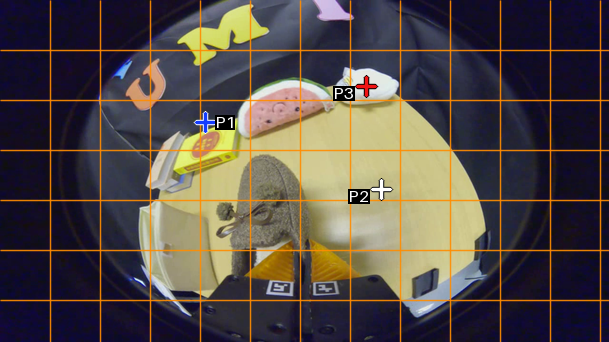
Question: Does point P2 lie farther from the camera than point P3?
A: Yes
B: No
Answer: B: No

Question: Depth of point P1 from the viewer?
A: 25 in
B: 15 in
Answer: A: 25 in

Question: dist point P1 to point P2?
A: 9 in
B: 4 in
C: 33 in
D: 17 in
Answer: C: 33 in

